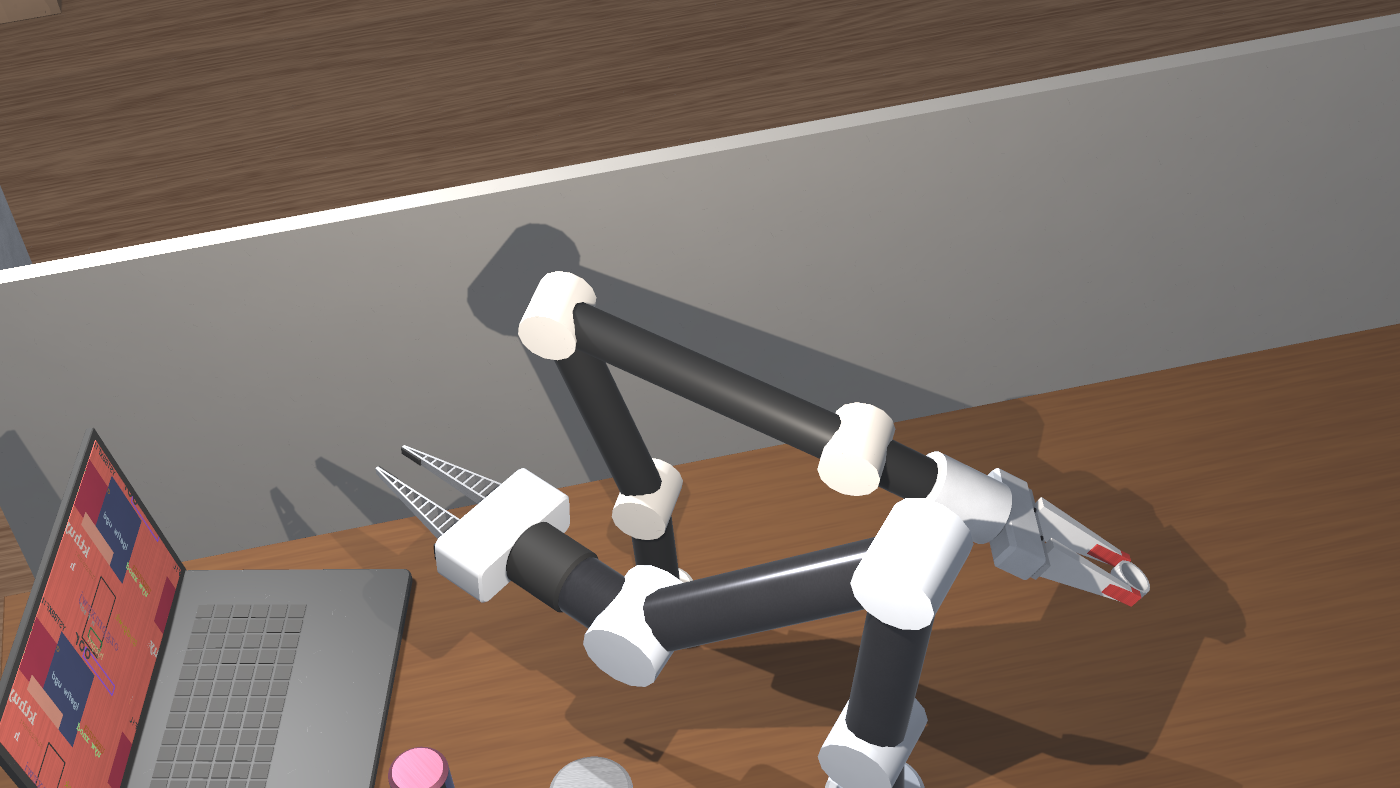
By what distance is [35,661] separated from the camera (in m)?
1.883

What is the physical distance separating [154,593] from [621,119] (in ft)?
5.684

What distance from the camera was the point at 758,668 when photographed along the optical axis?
81.30 inches

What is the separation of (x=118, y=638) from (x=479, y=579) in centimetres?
43.2

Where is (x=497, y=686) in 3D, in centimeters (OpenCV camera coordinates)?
(-19.7, 28.4, 207.4)

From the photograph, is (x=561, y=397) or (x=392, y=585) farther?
(x=561, y=397)

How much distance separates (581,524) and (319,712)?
0.336m

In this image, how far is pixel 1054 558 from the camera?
1.818 metres

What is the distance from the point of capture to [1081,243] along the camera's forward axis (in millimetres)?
2332

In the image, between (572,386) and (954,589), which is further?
(954,589)

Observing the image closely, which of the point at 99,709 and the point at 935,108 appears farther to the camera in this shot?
the point at 935,108

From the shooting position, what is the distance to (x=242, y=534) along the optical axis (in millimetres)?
2401

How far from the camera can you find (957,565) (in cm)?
164.2

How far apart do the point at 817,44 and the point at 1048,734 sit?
6.603 feet

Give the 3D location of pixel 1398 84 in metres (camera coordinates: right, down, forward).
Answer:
(0.739, -0.327, 2.256)

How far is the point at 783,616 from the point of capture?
1699 millimetres

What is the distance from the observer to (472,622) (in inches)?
83.88

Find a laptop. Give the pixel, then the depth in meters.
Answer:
(191,660), 2.108 meters
